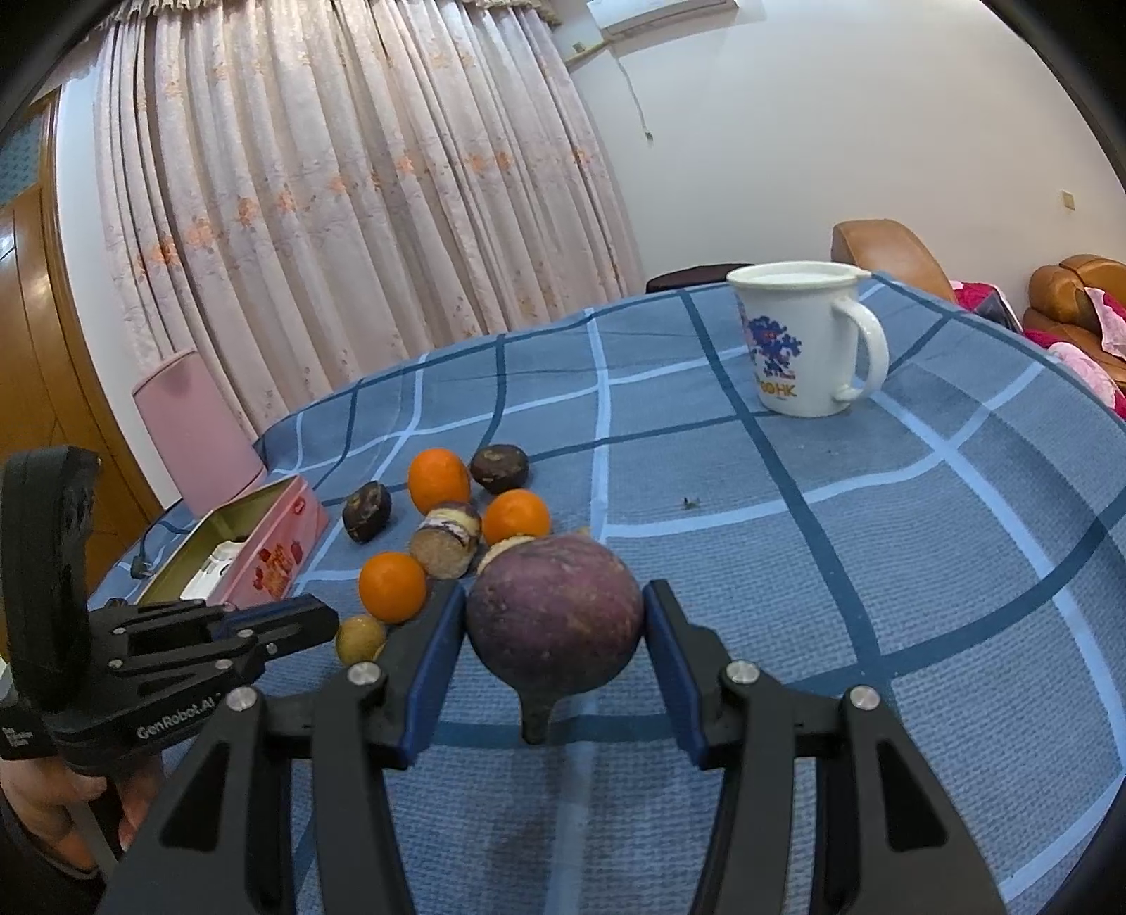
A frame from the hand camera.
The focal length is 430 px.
A gripper closing on the purple fruit at <557, 611> needs an opening of about 4.5 cm.
For the purple fruit at <557, 611> versus the white printed mug at <803, 316>, closer to the camera is the purple fruit.
The purple fruit at <557, 611> lies at a distance from the white printed mug at <803, 316> of about 23.0 cm.
